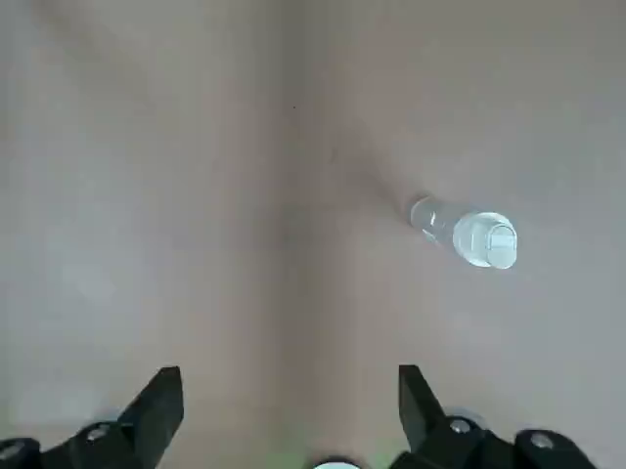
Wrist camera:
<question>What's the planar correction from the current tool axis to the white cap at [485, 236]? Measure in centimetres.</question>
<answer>18.2 right, 2.7 up</answer>
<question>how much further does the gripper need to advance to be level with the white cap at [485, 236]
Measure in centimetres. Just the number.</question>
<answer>23.3</answer>
